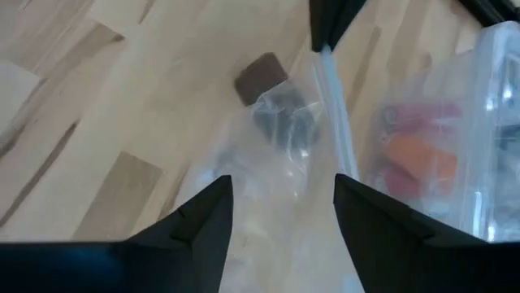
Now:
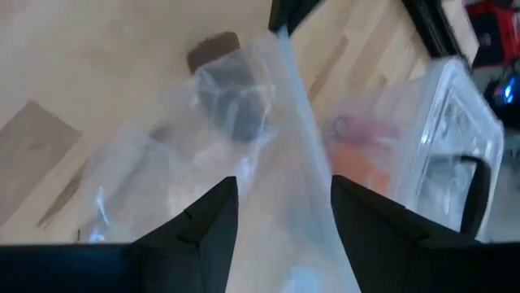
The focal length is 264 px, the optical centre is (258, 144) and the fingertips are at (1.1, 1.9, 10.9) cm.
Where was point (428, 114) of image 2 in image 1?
[488, 85]
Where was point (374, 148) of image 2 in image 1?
[432, 131]
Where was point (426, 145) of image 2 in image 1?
[492, 115]
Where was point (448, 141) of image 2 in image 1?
[518, 107]
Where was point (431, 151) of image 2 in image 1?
[500, 122]
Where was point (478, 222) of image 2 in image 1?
out of view
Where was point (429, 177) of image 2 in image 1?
[504, 148]
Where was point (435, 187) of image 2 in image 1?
[513, 159]
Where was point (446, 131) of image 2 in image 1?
[514, 97]
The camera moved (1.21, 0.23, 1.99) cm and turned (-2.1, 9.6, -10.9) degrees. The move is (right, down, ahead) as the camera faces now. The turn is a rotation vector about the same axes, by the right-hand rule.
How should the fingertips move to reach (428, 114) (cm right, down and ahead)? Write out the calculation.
Match in image 1: (488, 85)
Lens distortion: small
Corrected for the turn = (488, 85) rotated by (2.1, -9.6, 10.9) degrees = (427, 118)
Shift in y = 118 - 114 = 4 px, too small to triangulate
Estimated depth ≈ 25.5 cm
Right of the camera ≈ 16.7 cm
Down from the camera ≈ -3.0 cm
Offset = (right, down, depth) - fingertips = (16.7, -3.0, 25.5) - (1.1, 1.9, 10.9) = (15.6, -4.9, 14.6) cm
Is that point where the fingertips would close? no
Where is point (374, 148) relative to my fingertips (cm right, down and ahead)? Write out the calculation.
Match in image 1: (432, 131)
Lens distortion: small
Corrected for the turn = (432, 131) rotated by (2.1, -9.6, 10.9) degrees = (375, 149)
Shift in x = 375 - 374 = 1 px, too small to triangulate
Estimated depth ≈ 31.6 cm
Right of the camera ≈ 14.1 cm
Down from the camera ≈ 0.5 cm
Offset = (right, down, depth) - fingertips = (14.1, 0.5, 31.6) - (1.1, 1.9, 10.9) = (13.0, -1.4, 20.7) cm
Is that point where the fingertips would close? no
